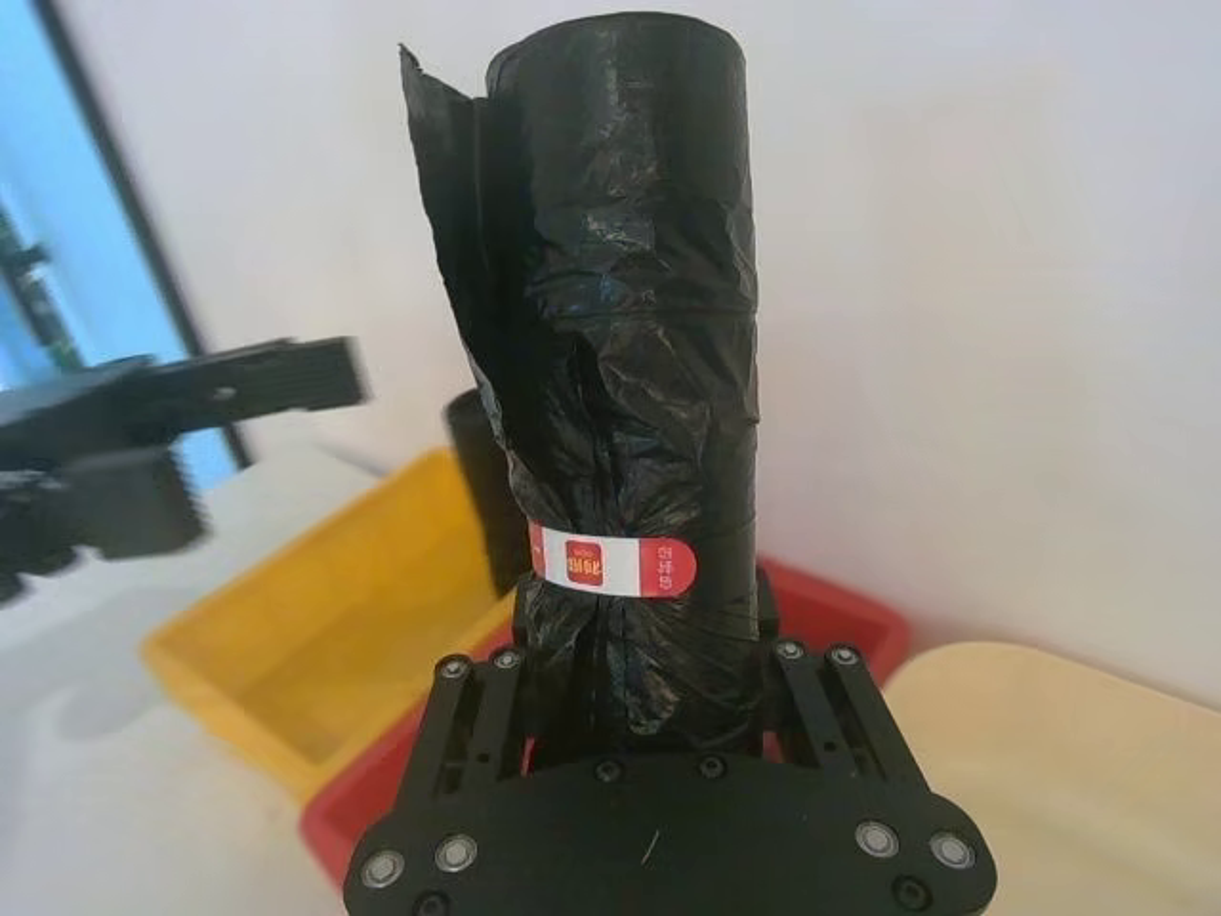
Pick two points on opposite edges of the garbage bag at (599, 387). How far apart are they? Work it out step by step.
True size ≈ 4.8 cm
Endpoints: (483, 397), (755, 374)
Apparent size = sqrt((755 - 483)^2 + (397 - 374)^2) = 273 px
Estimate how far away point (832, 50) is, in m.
0.279
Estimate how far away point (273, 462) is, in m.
0.714
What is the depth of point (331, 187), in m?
0.532
